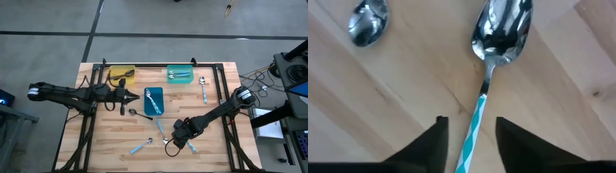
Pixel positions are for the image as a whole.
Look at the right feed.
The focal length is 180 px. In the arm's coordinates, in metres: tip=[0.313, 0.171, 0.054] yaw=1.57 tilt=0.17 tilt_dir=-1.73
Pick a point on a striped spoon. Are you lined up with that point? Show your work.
Striped spoon: at (493, 64)
Where the gripper would land: (480, 102)
Gap right in the image ≈ 0.009 m
Gap up in the image ≈ 0.031 m
Image right, in the arm's axes = (cos(yaw), sin(yaw)) = (cos(1.57), sin(1.57)) = (0.001, 1.000)
Image up, in the arm's axes = (-sin(yaw), cos(yaw)) = (-1.000, 0.001)
Move = gap right * image right + gap up * image up = 0.009 * (0.001, 1.000) + 0.031 * (-1.000, 0.001) = (-0.031, 0.009) m
Target = tip + move = (0.313, 0.171) + (-0.031, 0.009) = (0.282, 0.180) m
Length of the move = sqrt((-0.031)^2 + 0.009^2) = 0.032 m
Lined up (within 0.02 m)? 0.032 >= 0.02, so no
